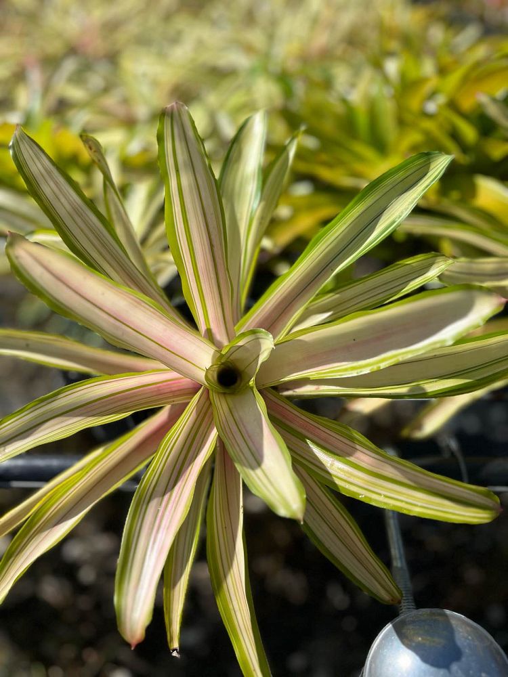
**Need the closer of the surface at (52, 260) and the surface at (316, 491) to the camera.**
The surface at (52, 260) is nearer the lens.

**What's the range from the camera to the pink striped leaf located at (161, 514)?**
Maybe 0.481m.

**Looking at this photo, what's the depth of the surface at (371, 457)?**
That's 0.500m.

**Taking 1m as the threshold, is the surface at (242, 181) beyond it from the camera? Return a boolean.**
false

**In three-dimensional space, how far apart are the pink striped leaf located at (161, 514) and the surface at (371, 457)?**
It comes to 0.147m.

